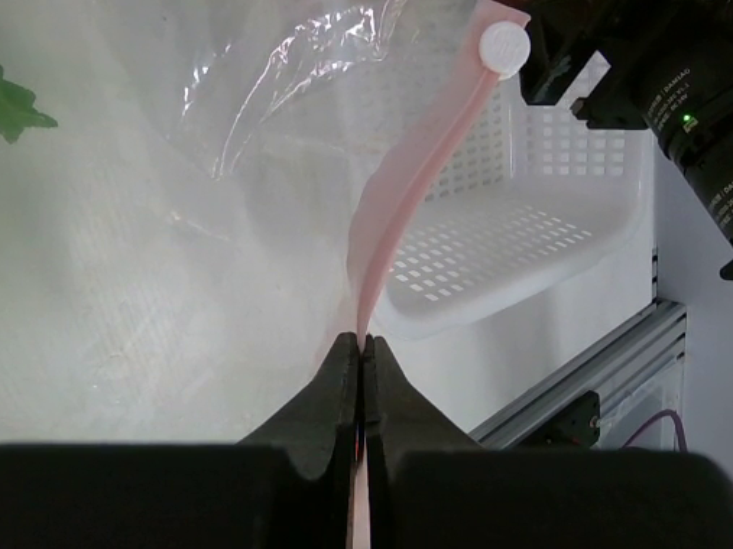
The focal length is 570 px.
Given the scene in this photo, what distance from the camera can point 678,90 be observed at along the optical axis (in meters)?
0.259

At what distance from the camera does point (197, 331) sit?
0.347 meters

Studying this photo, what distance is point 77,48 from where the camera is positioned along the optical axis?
28.0 centimetres

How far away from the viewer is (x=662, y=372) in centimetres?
73.4

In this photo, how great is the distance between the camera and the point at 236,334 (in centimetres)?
36.3

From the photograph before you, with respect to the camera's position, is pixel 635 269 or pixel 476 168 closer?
pixel 476 168

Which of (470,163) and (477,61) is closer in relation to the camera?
(477,61)

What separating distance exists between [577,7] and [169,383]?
12.15 inches

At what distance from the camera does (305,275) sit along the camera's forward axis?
1.258 feet

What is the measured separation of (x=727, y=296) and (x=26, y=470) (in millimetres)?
807

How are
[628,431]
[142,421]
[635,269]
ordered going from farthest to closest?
[628,431] → [635,269] → [142,421]

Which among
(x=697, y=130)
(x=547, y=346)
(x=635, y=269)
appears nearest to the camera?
(x=697, y=130)

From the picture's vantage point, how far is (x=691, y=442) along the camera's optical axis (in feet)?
2.645

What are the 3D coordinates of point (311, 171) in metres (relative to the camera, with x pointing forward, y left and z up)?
(0.368, 0.036, 0.067)

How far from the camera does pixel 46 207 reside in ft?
0.937

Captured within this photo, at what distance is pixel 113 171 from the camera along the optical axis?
30.0 cm

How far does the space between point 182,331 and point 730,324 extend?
0.675 m

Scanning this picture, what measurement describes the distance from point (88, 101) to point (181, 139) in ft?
0.163

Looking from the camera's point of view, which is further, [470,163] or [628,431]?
[628,431]

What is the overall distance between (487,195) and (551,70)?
166 millimetres

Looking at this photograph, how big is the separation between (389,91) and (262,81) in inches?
3.77

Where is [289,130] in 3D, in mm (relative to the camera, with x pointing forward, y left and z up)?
(353, 48, 90)

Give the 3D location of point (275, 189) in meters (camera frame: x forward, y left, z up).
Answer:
(0.357, 0.057, 0.053)
